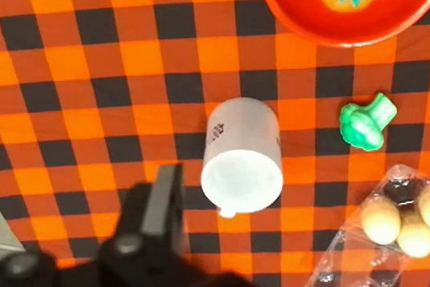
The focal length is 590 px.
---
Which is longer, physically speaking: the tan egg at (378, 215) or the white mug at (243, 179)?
The white mug.
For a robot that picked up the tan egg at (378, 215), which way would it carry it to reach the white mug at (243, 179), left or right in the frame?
Left.
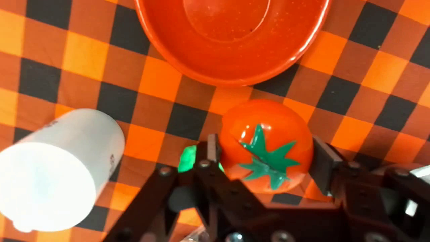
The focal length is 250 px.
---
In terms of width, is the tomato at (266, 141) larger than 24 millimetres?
Yes.
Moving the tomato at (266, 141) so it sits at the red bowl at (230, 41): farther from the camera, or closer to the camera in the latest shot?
Farther.
